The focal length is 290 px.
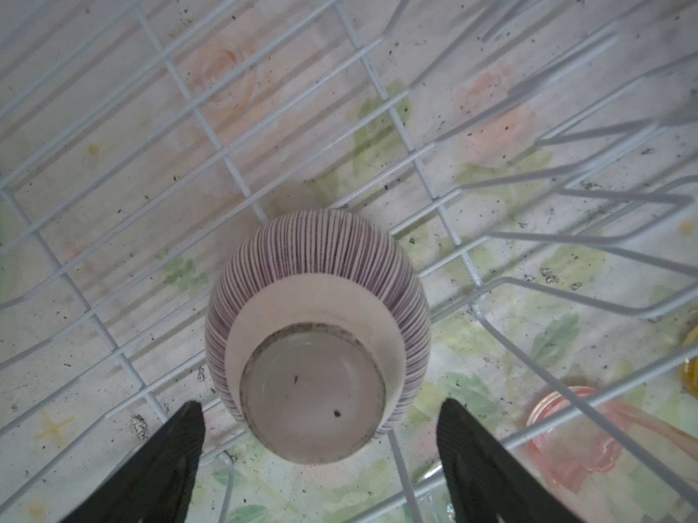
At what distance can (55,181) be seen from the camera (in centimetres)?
15.9

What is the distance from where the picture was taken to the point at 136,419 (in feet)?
0.617

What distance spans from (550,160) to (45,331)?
0.324 m

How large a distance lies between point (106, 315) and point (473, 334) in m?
0.231

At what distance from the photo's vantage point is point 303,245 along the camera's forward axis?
112mm

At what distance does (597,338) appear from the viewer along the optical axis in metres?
0.197

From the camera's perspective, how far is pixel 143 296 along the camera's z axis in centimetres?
17.4

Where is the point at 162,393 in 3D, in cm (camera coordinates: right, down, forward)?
(-12.4, 8.2, 18.6)

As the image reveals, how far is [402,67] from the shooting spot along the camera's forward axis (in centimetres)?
16.1

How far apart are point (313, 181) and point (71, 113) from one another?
14.4 centimetres

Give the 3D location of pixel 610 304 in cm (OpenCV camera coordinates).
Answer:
(15.2, 2.3, 18.8)

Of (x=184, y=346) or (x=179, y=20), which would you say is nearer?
(x=179, y=20)

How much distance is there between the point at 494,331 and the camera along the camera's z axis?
7.55 inches

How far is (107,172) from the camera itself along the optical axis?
16.0cm

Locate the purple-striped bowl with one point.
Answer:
(317,290)

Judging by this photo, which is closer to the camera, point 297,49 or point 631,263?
point 297,49

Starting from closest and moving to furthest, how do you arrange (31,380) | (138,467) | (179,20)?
1. (138,467)
2. (179,20)
3. (31,380)

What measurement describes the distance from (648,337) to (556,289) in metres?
0.065
